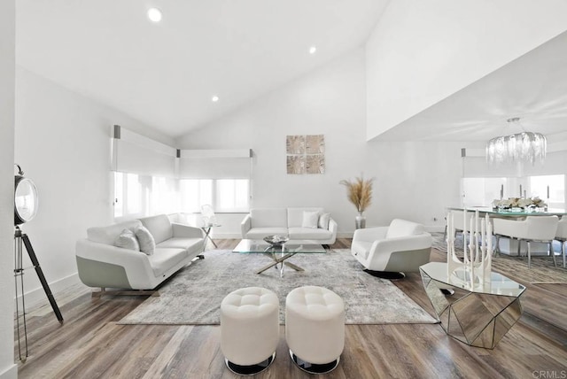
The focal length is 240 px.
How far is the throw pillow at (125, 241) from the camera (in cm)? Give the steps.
Edge pixels: (114, 244), (139, 244)
True size ≈ 28.4 cm
Apparent size = 139 - 114 = 25 px
Distance from the camera = focal length × true size / apparent size = 240 × 28.4 / 25 = 272.6 cm
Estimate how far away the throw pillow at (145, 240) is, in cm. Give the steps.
Edge pixels: (140, 225), (151, 255)
True size ≈ 38.9 cm
Apparent size = √((151 - 140)² + (255 - 225)²) = 32 px
Distance from the camera = focal length × true size / apparent size = 240 × 38.9 / 32 = 291.8 cm
